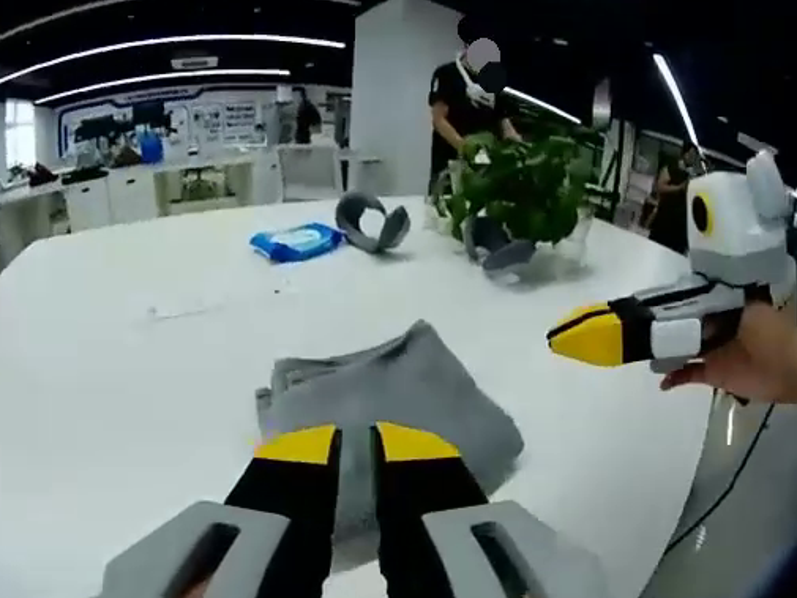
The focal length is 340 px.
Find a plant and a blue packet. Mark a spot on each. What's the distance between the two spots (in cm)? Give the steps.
Plant: at (526, 185), depth: about 62.0 cm
Blue packet: at (291, 245), depth: about 63.6 cm
Difference across the image: about 49.2 cm
Depth difference = 63.6 - 62.0 = 1.6 cm
Straight-line distance = sqrt(difference across the image^2 + depth difference^2) = sqrt(49.2^2 + 1.6^2) = 49.2 cm
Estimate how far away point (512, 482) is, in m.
0.23
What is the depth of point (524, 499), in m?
0.21
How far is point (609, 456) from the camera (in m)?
0.23
